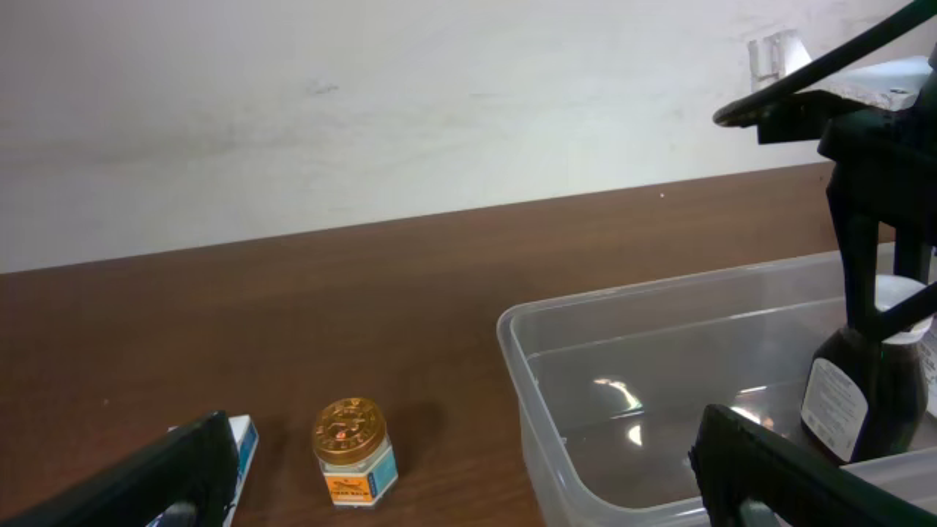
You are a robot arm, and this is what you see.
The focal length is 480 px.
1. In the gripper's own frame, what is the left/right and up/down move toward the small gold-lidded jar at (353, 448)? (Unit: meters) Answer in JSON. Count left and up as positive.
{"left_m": 0.060, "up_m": -0.121}
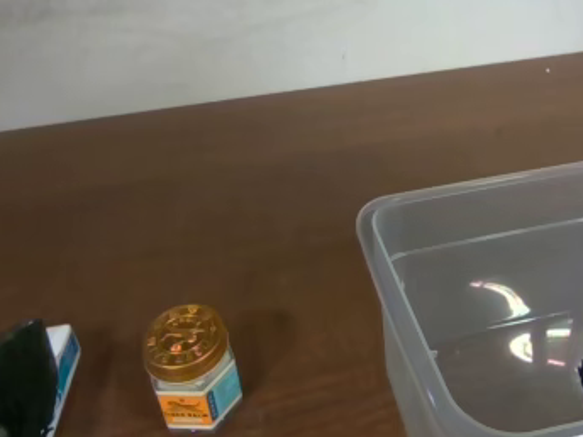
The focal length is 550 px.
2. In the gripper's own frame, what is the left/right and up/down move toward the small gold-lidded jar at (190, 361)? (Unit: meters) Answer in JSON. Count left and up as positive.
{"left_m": 0.060, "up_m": -0.121}
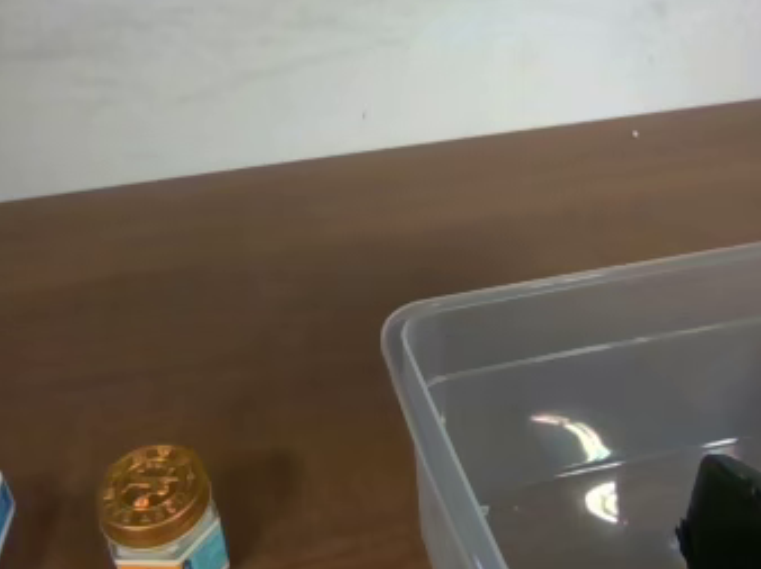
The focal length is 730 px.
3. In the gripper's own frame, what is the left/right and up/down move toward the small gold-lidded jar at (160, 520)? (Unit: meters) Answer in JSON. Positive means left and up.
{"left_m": 0.060, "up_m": -0.121}
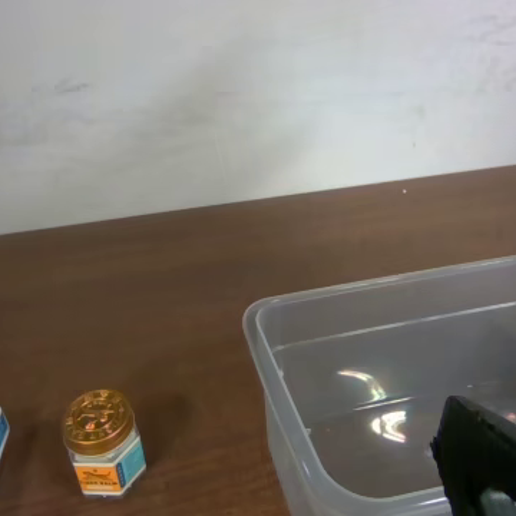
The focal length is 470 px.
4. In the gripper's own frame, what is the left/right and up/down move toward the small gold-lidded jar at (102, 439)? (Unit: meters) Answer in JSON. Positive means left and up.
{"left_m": 0.060, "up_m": -0.122}
